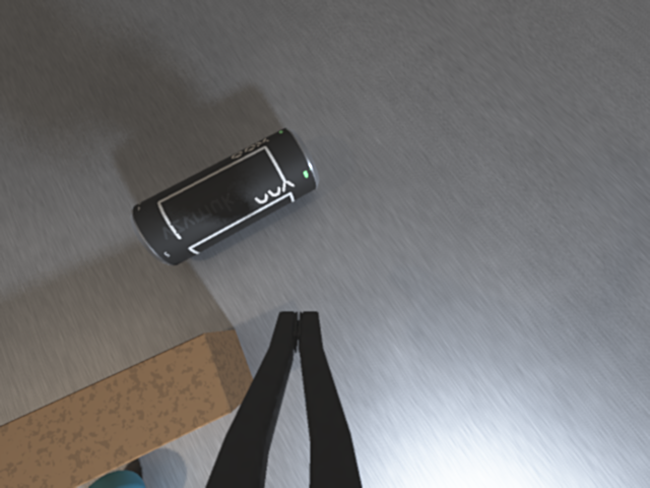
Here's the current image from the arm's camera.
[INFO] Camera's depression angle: 76 degrees
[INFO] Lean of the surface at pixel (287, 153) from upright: 79 degrees
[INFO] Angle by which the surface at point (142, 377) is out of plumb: 90 degrees
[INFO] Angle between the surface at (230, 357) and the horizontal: 90 degrees
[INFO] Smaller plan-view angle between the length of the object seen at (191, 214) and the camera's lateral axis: 30 degrees
